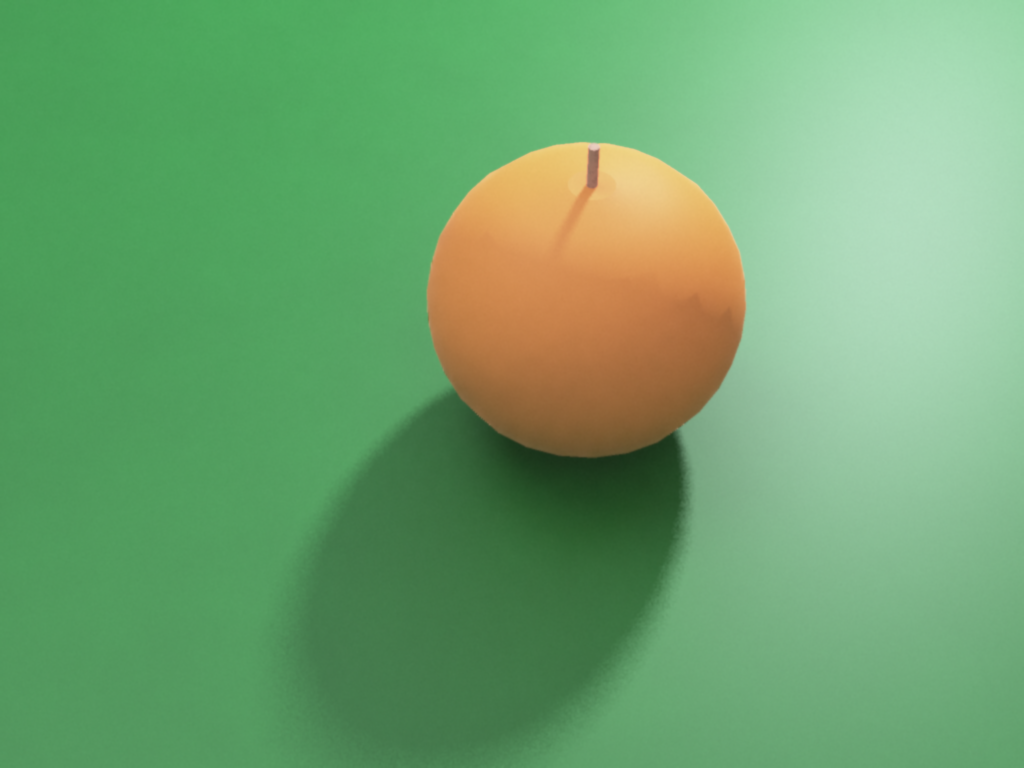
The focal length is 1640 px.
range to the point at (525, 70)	0.500 m
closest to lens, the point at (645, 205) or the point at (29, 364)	The point at (645, 205)
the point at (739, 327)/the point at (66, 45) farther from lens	The point at (66, 45)
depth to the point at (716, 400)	0.401 m
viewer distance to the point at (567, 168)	0.357 m
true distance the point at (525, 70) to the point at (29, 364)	0.179 m
